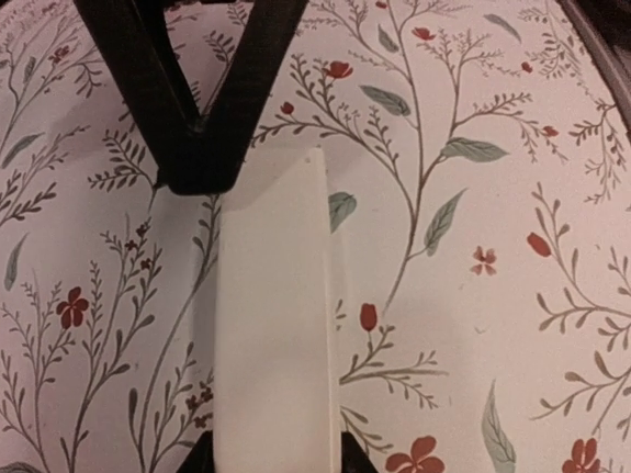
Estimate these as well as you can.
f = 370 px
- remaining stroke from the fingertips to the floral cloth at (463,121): 8.2 centimeters.
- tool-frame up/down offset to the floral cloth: Up by 8.0 centimeters.
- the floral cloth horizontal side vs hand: Right.
